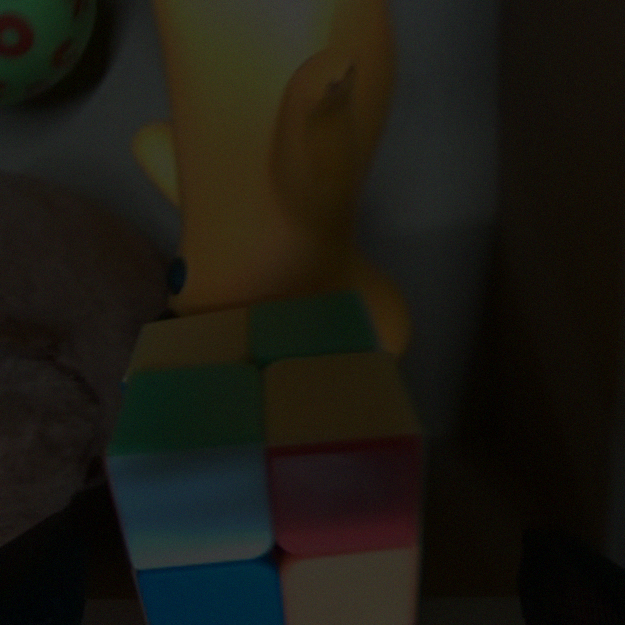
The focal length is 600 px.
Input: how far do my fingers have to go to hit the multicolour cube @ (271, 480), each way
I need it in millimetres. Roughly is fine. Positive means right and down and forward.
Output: (-5, -12, +1)
